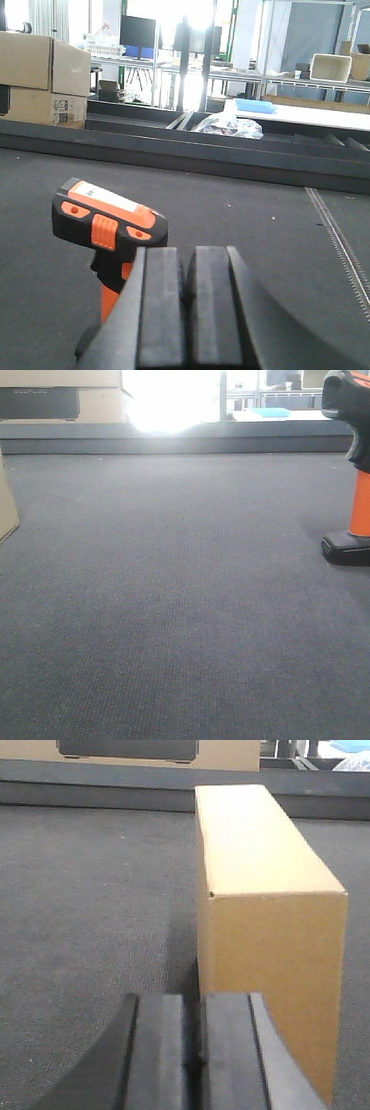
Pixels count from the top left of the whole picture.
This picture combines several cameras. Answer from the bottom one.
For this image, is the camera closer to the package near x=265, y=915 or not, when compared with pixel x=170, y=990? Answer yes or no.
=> Yes
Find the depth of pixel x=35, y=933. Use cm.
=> 50.4 centimetres
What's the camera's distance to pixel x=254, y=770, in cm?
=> 94.2 centimetres
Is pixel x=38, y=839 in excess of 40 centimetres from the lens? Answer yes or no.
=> Yes
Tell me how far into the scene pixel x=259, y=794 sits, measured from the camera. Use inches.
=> 15.1 inches
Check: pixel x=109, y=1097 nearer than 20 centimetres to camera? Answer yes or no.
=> Yes
